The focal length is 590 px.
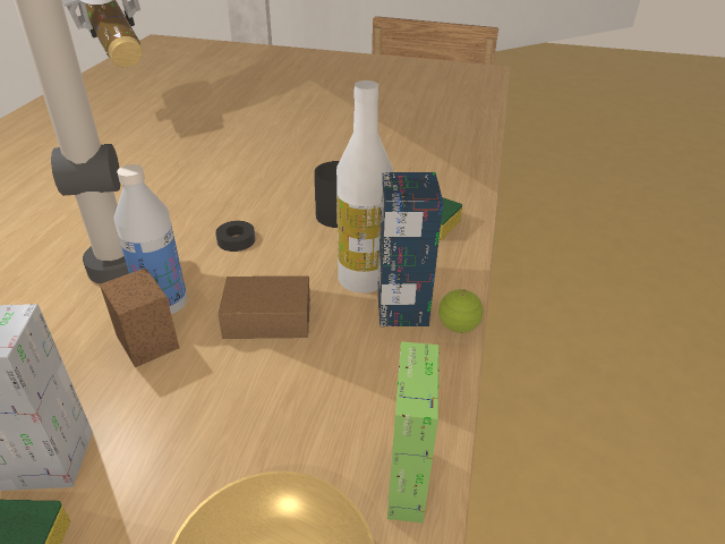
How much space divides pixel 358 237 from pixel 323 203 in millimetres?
198

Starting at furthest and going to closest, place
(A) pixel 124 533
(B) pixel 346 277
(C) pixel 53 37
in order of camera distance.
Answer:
(B) pixel 346 277 > (C) pixel 53 37 > (A) pixel 124 533

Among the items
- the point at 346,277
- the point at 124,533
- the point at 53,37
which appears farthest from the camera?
the point at 346,277

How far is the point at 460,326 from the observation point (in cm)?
78.2

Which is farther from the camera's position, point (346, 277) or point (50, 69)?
point (346, 277)

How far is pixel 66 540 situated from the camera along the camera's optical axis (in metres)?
0.572

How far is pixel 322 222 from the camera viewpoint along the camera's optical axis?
1018mm

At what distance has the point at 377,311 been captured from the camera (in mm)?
844

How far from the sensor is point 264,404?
27.86 inches

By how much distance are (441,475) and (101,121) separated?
113.5cm

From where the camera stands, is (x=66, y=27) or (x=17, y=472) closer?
(x=17, y=472)

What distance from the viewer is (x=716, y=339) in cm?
199.4

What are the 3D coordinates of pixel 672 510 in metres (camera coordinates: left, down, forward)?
(-0.790, 0.608, 1.496)

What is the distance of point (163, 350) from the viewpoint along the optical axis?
2.506 feet

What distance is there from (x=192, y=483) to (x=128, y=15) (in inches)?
33.66

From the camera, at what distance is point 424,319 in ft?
2.658

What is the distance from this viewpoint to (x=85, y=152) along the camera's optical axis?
769mm

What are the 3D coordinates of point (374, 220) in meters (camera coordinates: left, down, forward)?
(-0.016, -0.070, 0.800)

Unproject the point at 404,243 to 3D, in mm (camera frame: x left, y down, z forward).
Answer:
(-53, -36, 731)

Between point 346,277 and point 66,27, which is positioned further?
point 346,277

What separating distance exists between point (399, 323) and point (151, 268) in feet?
1.119

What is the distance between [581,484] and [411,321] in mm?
1025

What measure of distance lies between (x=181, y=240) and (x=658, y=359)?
1.613 metres
